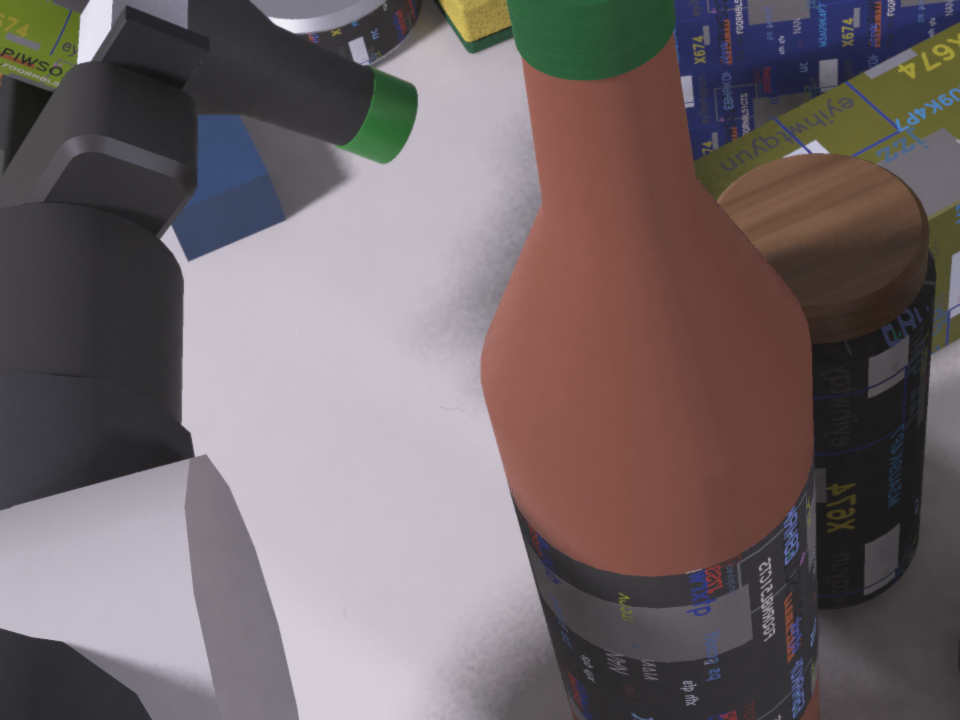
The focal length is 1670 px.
[request] Which has the larger depth value, the spot at (628, 599) or the spot at (205, 167)?
[reply] the spot at (205, 167)
[request] Would you say the spot at (159, 433) sits under 50 cm away from the camera? Answer yes or no.
[reply] yes
[request] Estimate, in the real 3D scene, the distance from the spot at (205, 167) to the spot at (159, 433).
[reply] 29.6 cm
[request] Is it more than 25 cm from the camera to the spot at (269, 73)? Answer yes or no.
[reply] yes
[request] Between the spot at (209, 318) and the spot at (483, 385), what's the distance?
[reply] 30.5 cm
[request] The spot at (412, 119) — depth?
[reply] 56.6 cm
[request] Compute the depth of the spot at (483, 385) in camera coordinates.
[reply] 38.4 cm
